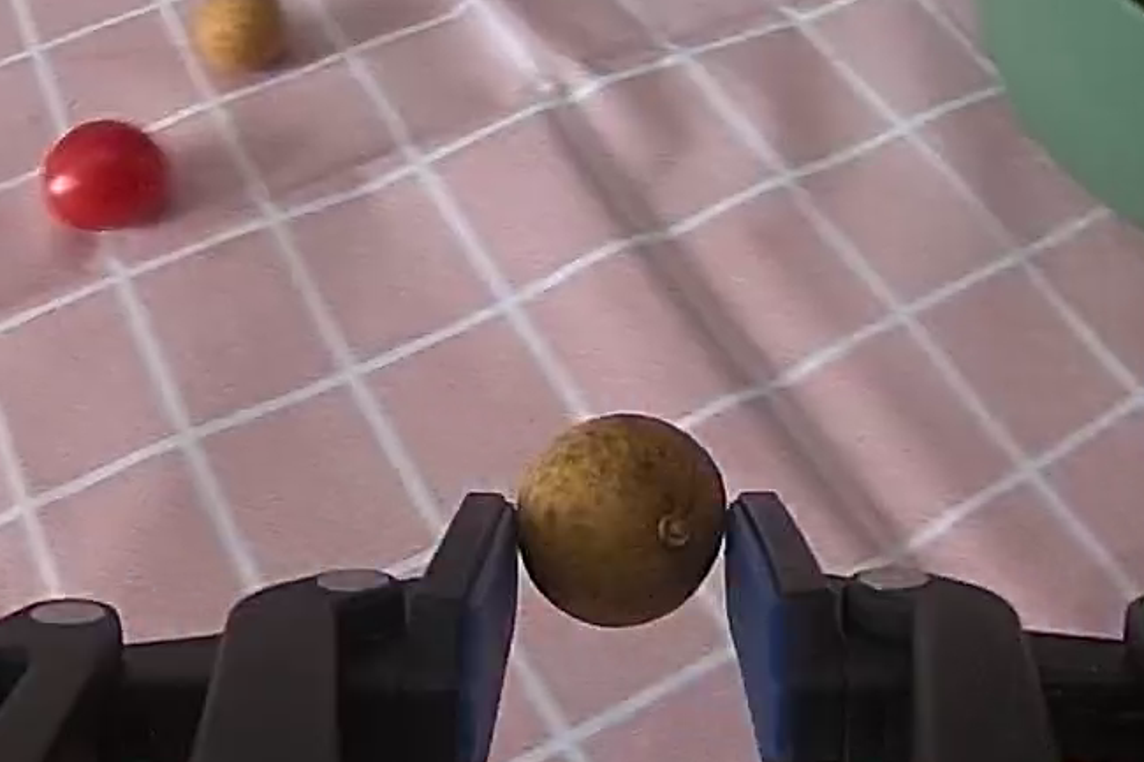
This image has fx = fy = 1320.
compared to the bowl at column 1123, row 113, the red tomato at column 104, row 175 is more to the left in this shot.
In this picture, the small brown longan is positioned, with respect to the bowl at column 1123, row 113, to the left.
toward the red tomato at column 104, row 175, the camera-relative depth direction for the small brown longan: farther
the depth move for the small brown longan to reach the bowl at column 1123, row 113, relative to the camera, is farther
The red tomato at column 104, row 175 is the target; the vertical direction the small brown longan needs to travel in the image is up.
